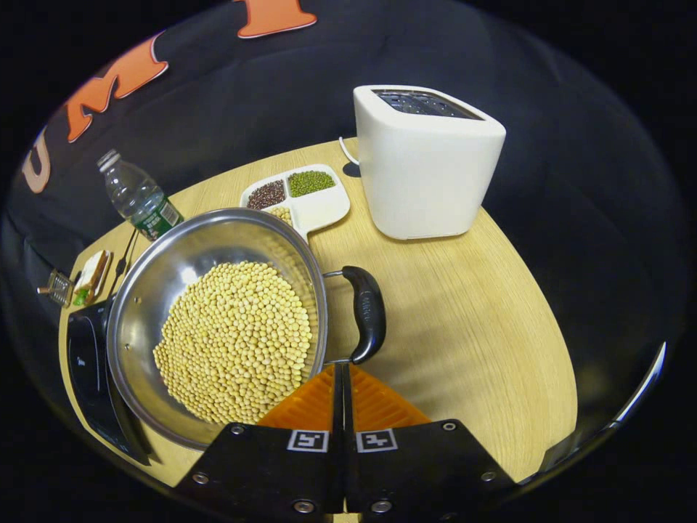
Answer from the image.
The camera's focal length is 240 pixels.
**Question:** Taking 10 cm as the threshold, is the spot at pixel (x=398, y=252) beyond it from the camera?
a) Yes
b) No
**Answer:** a

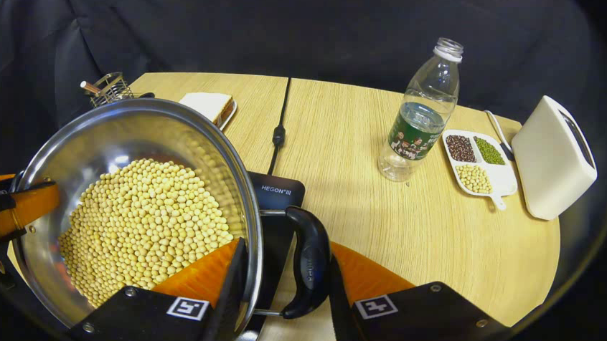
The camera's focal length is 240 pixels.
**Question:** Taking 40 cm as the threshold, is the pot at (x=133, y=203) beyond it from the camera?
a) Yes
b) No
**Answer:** b

